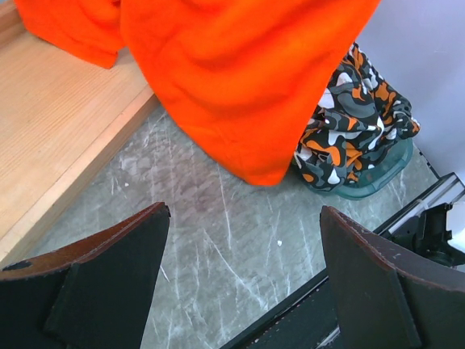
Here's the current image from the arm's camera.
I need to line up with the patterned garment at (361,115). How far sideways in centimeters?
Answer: 15.3 right
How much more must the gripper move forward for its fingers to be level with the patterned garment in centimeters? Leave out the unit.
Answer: 27.7
